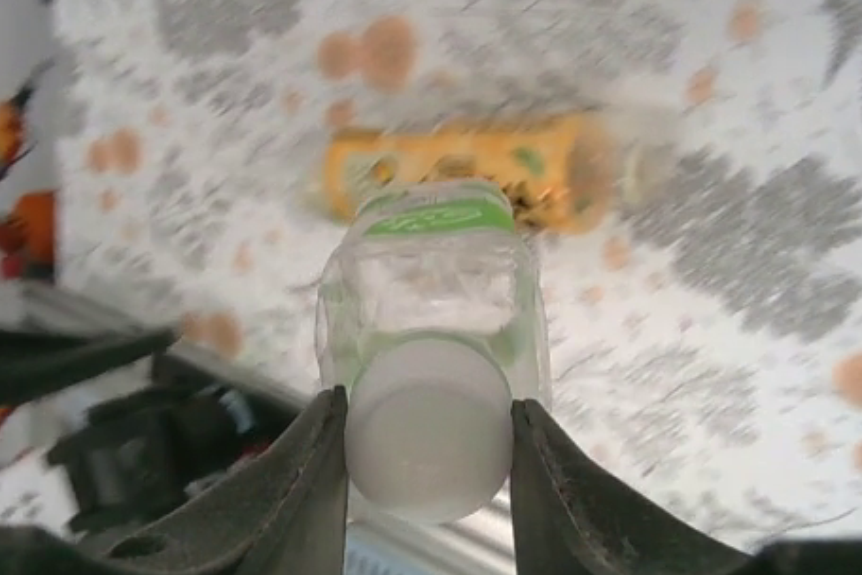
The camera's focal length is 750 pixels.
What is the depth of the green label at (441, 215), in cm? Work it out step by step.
True size ≈ 2.9 cm
Edges: (385, 218), (506, 213)
Size in the image = √((506 − 385)² + (218 − 213)²) = 121 px
Depth = focal length × true size ÷ size in the image = 750 × 2.9 ÷ 121 = 18.0 cm
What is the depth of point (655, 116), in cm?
38.9
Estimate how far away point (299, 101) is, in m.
0.517
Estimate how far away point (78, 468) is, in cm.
47.9
